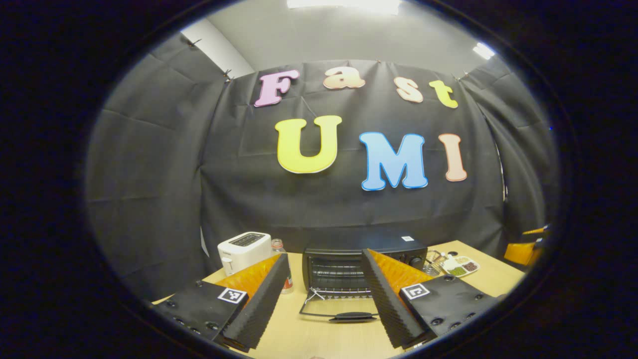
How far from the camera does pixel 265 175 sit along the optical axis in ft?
2.587

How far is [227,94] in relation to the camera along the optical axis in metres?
0.913

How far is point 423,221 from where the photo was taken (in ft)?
2.231

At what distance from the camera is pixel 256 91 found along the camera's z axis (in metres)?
0.894

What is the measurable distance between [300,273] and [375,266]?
0.574m

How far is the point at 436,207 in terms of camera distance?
0.677 m

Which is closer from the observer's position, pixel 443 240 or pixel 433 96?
pixel 443 240

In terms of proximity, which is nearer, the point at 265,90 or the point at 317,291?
the point at 317,291

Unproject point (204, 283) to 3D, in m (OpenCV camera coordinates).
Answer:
(-0.072, 0.071, 0.061)

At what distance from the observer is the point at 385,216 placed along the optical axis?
0.710m

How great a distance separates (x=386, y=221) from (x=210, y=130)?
1242 millimetres

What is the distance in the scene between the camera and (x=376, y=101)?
30.87 inches

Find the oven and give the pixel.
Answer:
[339,267]

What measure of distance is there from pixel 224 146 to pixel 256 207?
0.472 m

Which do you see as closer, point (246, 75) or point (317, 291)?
point (317, 291)

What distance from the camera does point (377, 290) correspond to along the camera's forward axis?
0.266 feet

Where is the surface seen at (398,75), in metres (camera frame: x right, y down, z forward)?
(0.565, -0.886, 0.784)

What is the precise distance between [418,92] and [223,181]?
141.3 centimetres
